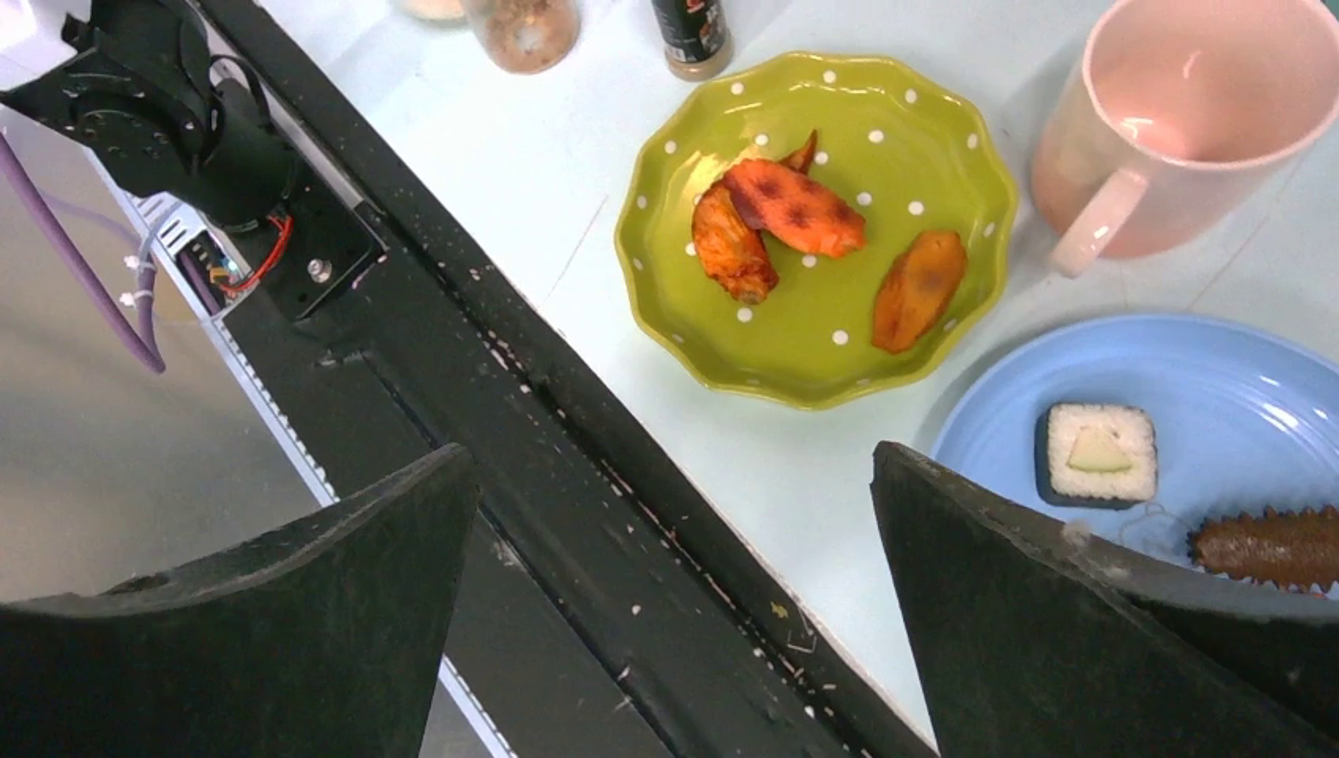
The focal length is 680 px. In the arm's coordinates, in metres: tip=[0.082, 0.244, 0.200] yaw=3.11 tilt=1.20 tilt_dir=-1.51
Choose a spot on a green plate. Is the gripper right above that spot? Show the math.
Green plate: at (908, 161)
Going straight down, the gripper lands at: (768, 531)
Gap right in the picture: about 0.080 m
Gap up in the picture: about 0.184 m
Picture right, in the arm's axes = (cos(yaw), sin(yaw)) = (cos(3.11), sin(3.11)) = (-1.000, 0.032)
Picture up, in the arm's axes = (-sin(yaw), cos(yaw)) = (-0.032, -1.000)
Move = gap right * picture right + gap up * picture up = 0.080 * (-1.000, 0.032) + 0.184 * (-0.032, -1.000) = (-0.086, -0.181) m
Goal = tip + move = (0.082, 0.244) + (-0.086, -0.181) = (-0.004, 0.063) m
Distance to move = sqrt((-0.086)^2 + (-0.181)^2) = 0.200 m
Lined up (within 0.02 m)? 0.200 >= 0.02, so no
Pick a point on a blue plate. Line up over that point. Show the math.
Blue plate: at (1233, 390)
Going straight down, the gripper lands at: (768, 531)
Gap right in the picture: about 0.202 m
Gap up in the picture: about 0.053 m
Picture right, in the arm's axes = (cos(yaw), sin(yaw)) = (cos(3.11), sin(3.11)) = (-1.000, 0.032)
Picture up, in the arm's axes = (-sin(yaw), cos(yaw)) = (-0.032, -1.000)
Move = gap right * picture right + gap up * picture up = 0.202 * (-1.000, 0.032) + 0.053 * (-0.032, -1.000) = (-0.204, -0.047) m
Goal = tip + move = (0.082, 0.244) + (-0.204, -0.047) = (-0.122, 0.197) m
Distance to move = sqrt((-0.204)^2 + (-0.047)^2) = 0.209 m
Lined up before moving (within 0.02 m)? 0.209 >= 0.02, so no
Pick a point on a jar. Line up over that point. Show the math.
Jar: at (518, 32)
Going straight down, the gripper lands at: (768, 531)
Gap right in the picture: about -0.132 m
Gap up in the picture: about 0.287 m
Picture right, in the arm's axes = (cos(yaw), sin(yaw)) = (cos(3.11), sin(3.11)) = (-1.000, 0.032)
Picture up, in the arm's axes = (-sin(yaw), cos(yaw)) = (-0.032, -1.000)
Move = gap right * picture right + gap up * picture up = -0.132 * (-1.000, 0.032) + 0.287 * (-0.032, -1.000) = (0.123, -0.291) m
Goal = tip + move = (0.082, 0.244) + (0.123, -0.291) = (0.205, -0.047) m
Distance to move = sqrt(0.123^2 + (-0.291)^2) = 0.316 m
Lined up before moving (within 0.02 m)? 0.316 >= 0.02, so no
